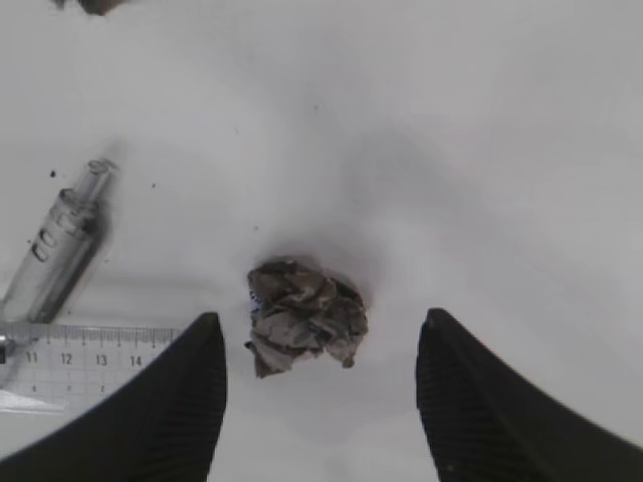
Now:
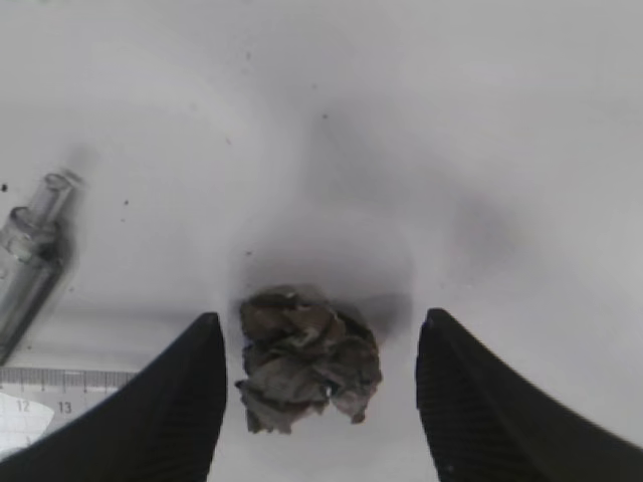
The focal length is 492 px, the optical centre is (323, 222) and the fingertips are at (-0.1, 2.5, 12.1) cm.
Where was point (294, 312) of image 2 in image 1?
[294, 276]
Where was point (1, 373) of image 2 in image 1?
[48, 329]
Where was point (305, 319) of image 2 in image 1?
[303, 281]
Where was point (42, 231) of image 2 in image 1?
[85, 207]
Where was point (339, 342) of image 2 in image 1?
[331, 300]
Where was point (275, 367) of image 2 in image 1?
[278, 318]
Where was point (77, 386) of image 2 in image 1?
[112, 340]
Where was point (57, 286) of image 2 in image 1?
[94, 258]
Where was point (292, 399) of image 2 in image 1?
[292, 344]
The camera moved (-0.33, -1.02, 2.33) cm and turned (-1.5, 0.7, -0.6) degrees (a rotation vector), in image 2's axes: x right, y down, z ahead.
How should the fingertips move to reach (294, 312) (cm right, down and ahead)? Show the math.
Match in image 1: (294, 276)
Lens distortion: small
Corrected for the turn = (294, 276) rotated by (1.5, -0.7, 0.6) degrees = (288, 263)
Shift in y = 263 - 312 = -49 px
Pixels from centre = 263 - 222 = 41 px
Depth = (focal length * move down - pixels from centre * move ahead) / shift = (492 * (-1.02) - 41 * 2.33) / (-49) = (-501.84 - 95.53) / (-49) = -597.37 / (-49) = 12.2 cm
Right of the camera = (x - centre x) * depth / focal length = (294 - 323) * 12.2 / 492 = -0.7 cm
Down from the camera = (y - centre y) * depth / focal length = (312 - 222) * 12.2 / 492 = 2.2 cm
Offset = (right, down, depth) - fingertips = (-0.7, 2.2, 12.2) - (-0.1, 2.5, 12.1) = (-0.6, -0.3, 0.1) cm
If I closed now, would that point be between the fingertips? yes
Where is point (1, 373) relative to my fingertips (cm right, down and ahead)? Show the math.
Match in image 1: (48, 329)
Lens distortion: small
Corrected for the turn = (48, 329) rotated by (1.5, -0.7, 0.6) degrees = (40, 313)
Shift in y = 313 - 373 = -60 px
Pixels from centre = 313 - 222 = 91 px
Depth = (focal length * move down - pixels from centre * move ahead) / shift = (492 * (-1.02) - 91 * 2.33) / (-60) = (-501.84 - 212.03) / (-60) = -713.87 / (-60) = 11.9 cm
Right of the camera = (x - centre x) * depth / focal length = (1 - 323) * 11.9 / 492 = -7.8 cm
Down from the camera = (y - centre y) * depth / focal length = (373 - 222) * 11.9 / 492 = 3.7 cm
Offset = (right, down, depth) - fingertips = (-7.8, 3.7, 11.9) - (-0.1, 2.5, 12.1) = (-7.7, 1.2, -0.2) cm
If I closed now, would that point be between the fingertips? no
